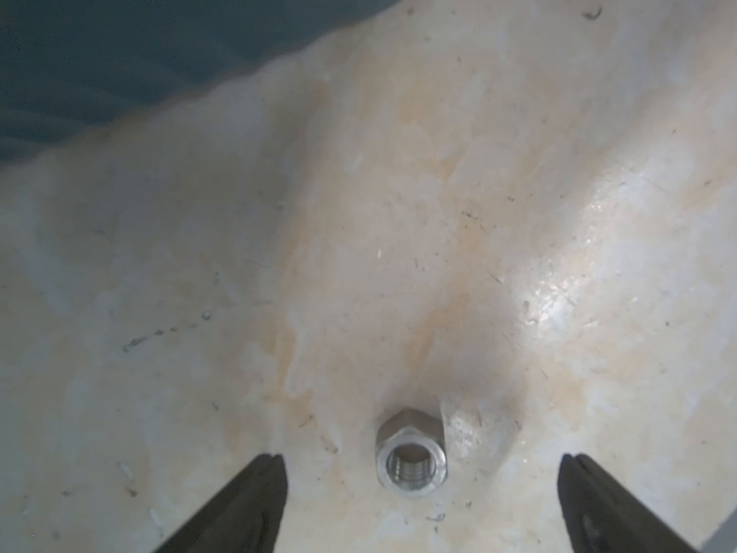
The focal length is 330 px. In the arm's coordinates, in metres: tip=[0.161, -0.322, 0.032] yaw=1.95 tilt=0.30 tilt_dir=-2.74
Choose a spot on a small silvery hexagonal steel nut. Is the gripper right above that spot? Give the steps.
Small silvery hexagonal steel nut: pixel (408, 442)
Spot straight below the gripper: (411, 436)
Offset right in the image ≈ -0.001 m
Offset up in the image ≈ -0.002 m
Image right, in the arm's axes = (cos(yaw), sin(yaw)) = (cos(1.95), sin(1.95)) = (-0.370, 0.929)
Image up, in the arm's axes = (-sin(yaw), cos(yaw)) = (-0.929, -0.370)
Move = offset right × image right + offset up × image up = -0.001 × (-0.370, 0.929) + (-0.002) × (-0.929, -0.370) = (0.002, 0.000) m
Target = tip + move = (0.161, -0.322) + (0.002, 0.000) = (0.163, -0.322) m
Length of the move = √(0.002² + 0.000²) = 0.002 m
Lined up (within 0.02 m)? 0.002 < 0.02, so yes
